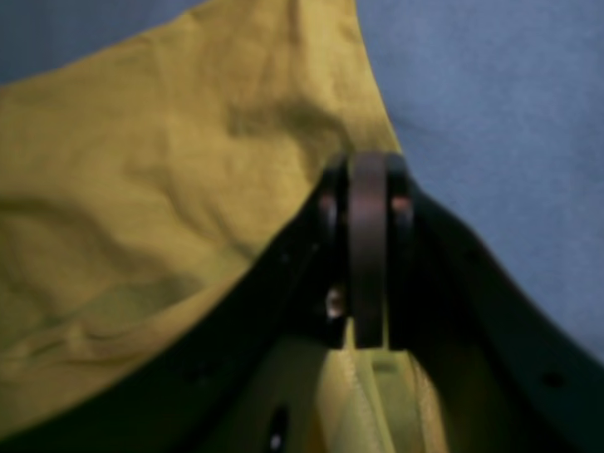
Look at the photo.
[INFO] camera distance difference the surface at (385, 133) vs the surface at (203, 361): 128 mm
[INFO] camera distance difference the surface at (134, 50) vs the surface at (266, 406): 177 mm
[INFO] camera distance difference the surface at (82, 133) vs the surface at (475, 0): 56 mm
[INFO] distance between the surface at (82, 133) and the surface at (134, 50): 49 mm
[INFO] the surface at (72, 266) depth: 216 mm
